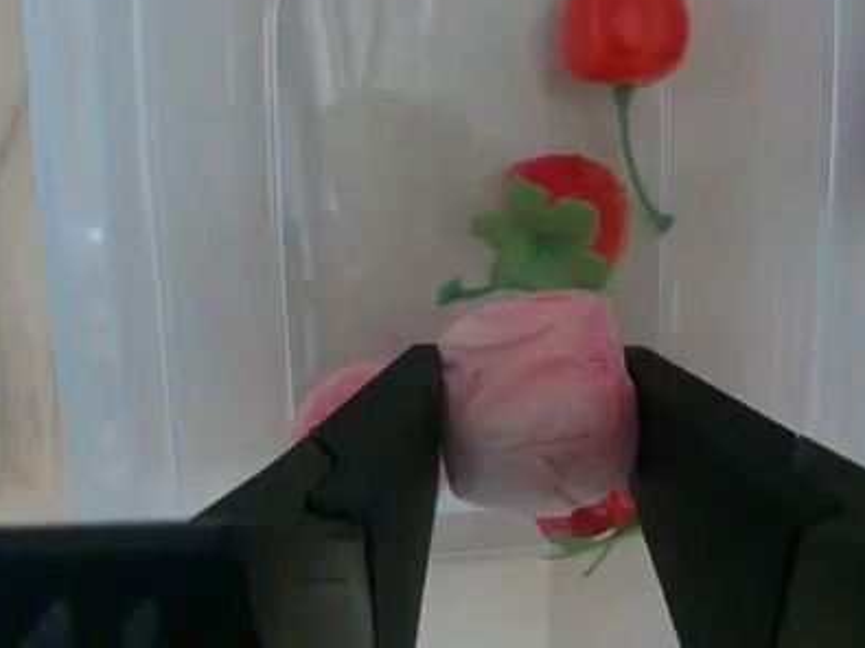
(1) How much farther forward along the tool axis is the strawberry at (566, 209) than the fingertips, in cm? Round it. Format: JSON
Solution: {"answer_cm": 4}
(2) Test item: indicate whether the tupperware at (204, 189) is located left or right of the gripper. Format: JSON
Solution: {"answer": "left"}
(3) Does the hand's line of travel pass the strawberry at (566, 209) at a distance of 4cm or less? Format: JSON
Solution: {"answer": true}
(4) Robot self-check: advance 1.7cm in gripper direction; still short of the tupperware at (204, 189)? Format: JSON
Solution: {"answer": true}
